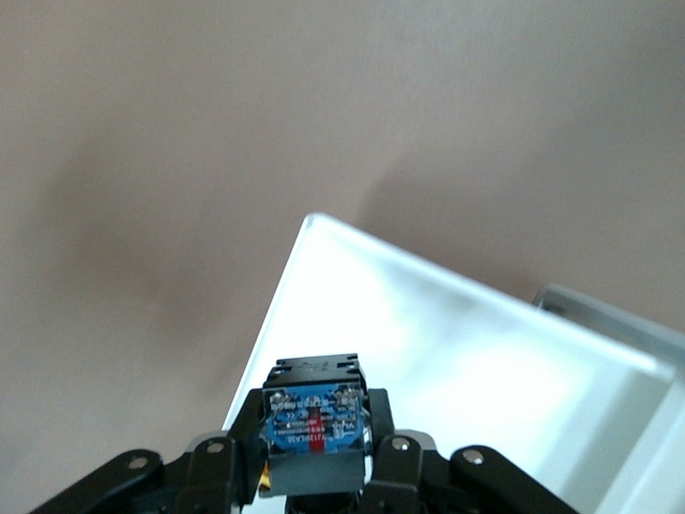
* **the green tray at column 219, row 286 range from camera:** green tray not visible
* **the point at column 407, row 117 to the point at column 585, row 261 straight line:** 7.1 inches
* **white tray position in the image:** column 461, row 353
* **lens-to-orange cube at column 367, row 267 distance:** orange cube not visible
